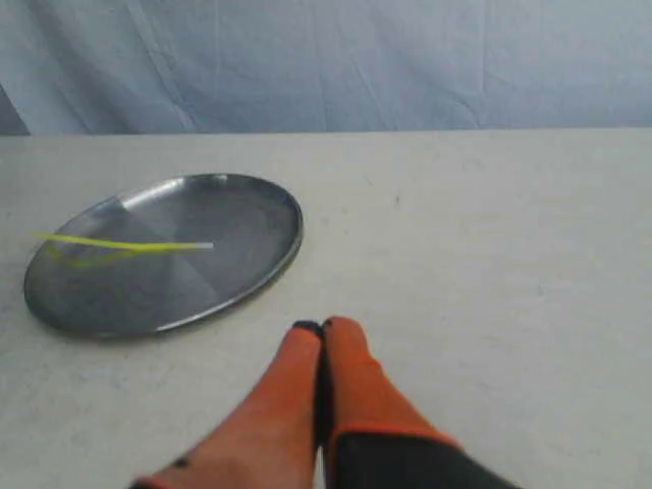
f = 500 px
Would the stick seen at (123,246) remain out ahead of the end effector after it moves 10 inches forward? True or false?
True
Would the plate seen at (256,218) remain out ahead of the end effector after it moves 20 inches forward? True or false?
False
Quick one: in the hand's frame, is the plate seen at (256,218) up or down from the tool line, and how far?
4.2 inches down
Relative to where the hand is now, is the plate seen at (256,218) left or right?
left
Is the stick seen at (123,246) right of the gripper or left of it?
left
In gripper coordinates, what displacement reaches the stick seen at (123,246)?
7.8 inches left, 5.0 inches down and 14.6 inches forward
